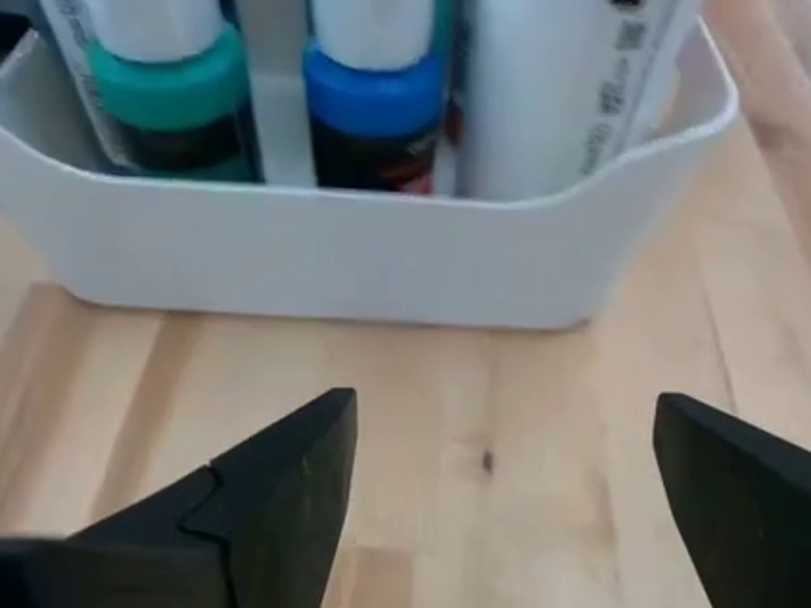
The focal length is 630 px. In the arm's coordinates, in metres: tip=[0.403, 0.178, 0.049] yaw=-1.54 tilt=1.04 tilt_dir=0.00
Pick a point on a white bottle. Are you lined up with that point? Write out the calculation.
White bottle: at (574, 22)
Where the gripper would land if it went straight down: (474, 542)
Gap right in the image ≈ 0.011 m
Gap up in the image ≈ 0.068 m
Image right, in the arm's axes = (cos(yaw), sin(yaw)) = (cos(-1.54), sin(-1.54)) = (0.031, -1.000)
Image up, in the arm's axes = (-sin(yaw), cos(yaw)) = (1.000, 0.031)
Move = gap right × image right + gap up × image up = 0.011 × (0.031, -1.000) + 0.068 × (1.000, 0.031) = (0.068, -0.009) m
Target = tip + move = (0.403, 0.178) + (0.068, -0.009) = (0.471, 0.169) m
Length of the move = √(0.068² + (-0.009)²) = 0.069 m
Lined up (within 0.02 m)? 0.069 ≥ 0.02, so no
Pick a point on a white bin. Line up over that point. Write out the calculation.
White bin: at (148, 242)
Where the gripper would land if it went straight down: (474, 542)
Gap right in the image ≈ -0.088 m
Gap up in the image ≈ 0.062 m
Image right, in the arm's axes = (cos(yaw), sin(yaw)) = (cos(-1.54), sin(-1.54)) = (0.031, -1.000)
Image up, in the arm's axes = (-sin(yaw), cos(yaw)) = (1.000, 0.031)
Move = gap right × image right + gap up × image up = -0.088 × (0.031, -1.000) + 0.062 × (1.000, 0.031) = (0.059, 0.090) m
Target = tip + move = (0.403, 0.178) + (0.059, 0.090) = (0.462, 0.268) m
Length of the move = √(0.059² + 0.090²) = 0.108 m
Lined up already (within 0.02 m)? 0.108 ≥ 0.02, so no
